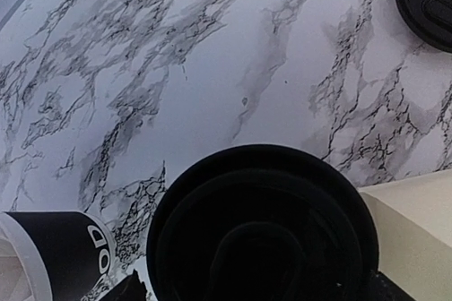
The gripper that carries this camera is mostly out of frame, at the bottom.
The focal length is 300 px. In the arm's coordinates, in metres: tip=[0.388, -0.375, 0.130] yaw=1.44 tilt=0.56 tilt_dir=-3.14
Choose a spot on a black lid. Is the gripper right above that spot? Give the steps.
Black lid: pixel (444, 4)
Spot straight below the gripper: (255, 290)
Offset right in the image ≈ 0.158 m
Offset up in the image ≈ 0.174 m
Image right, in the arm's axes = (cos(yaw), sin(yaw)) = (cos(1.44), sin(1.44)) = (0.130, 0.991)
Image up, in the arm's axes = (-sin(yaw), cos(yaw)) = (-0.991, 0.130)
Move = offset right * image right + offset up * image up = 0.158 * (0.130, 0.991) + 0.174 * (-0.991, 0.130) = (-0.152, 0.179) m
Target = tip + move = (0.388, -0.375) + (-0.152, 0.179) = (0.236, -0.196) m
Length of the move = sqrt((-0.152)^2 + 0.179^2) = 0.235 m
Lined up (within 0.02 m)? 0.235 >= 0.02, so no
